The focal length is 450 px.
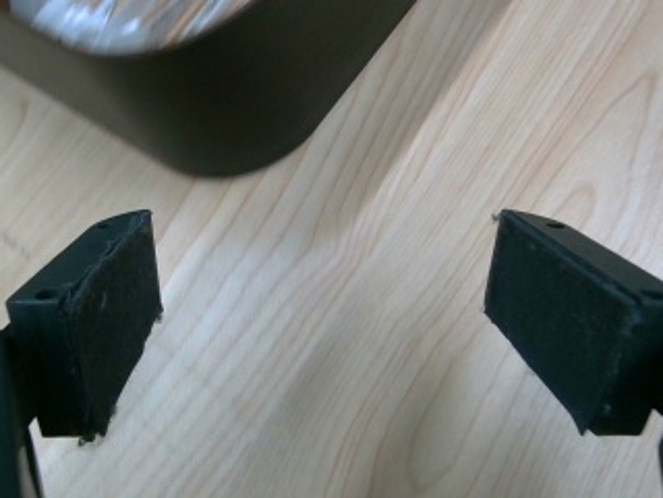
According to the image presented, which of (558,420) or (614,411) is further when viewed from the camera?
(558,420)

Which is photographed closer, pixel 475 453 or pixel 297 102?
pixel 475 453

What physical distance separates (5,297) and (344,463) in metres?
0.138

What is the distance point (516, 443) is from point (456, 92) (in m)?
0.118

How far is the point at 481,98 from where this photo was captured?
16.7cm

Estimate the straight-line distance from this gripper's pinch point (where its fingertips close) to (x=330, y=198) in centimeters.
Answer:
5.3

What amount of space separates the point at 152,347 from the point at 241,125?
0.079m

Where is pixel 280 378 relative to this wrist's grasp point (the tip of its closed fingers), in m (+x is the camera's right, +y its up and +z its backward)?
(-0.011, -0.044, -0.030)

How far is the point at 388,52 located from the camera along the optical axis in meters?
0.181

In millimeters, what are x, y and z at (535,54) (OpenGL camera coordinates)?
(75, 71, -172)

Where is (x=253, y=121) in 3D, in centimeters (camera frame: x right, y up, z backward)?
(-2.5, 4.1, -14.3)

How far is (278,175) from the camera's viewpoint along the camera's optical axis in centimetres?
16.5

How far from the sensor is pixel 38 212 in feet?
0.567

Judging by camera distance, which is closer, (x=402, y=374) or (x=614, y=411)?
(x=614, y=411)

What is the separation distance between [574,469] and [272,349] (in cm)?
8.7

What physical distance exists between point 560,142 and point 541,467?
10.2cm

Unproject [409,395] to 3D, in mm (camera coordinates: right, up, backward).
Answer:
(22, -42, -132)

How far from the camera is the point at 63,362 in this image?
0.066 m

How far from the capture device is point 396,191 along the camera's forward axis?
6.17 inches

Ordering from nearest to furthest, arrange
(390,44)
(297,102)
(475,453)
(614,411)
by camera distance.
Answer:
(614,411) < (475,453) < (297,102) < (390,44)

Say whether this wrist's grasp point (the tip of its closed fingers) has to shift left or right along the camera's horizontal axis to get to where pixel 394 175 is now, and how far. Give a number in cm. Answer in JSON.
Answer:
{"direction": "right", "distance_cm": 2.6}

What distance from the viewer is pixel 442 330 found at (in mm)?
138

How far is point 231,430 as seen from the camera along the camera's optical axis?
0.438 ft

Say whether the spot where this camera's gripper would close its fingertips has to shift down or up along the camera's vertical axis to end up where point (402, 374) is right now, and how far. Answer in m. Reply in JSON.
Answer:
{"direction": "down", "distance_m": 0.041}

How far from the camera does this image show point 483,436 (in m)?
0.126

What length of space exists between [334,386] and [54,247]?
120 mm

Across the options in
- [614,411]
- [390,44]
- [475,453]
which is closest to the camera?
[614,411]
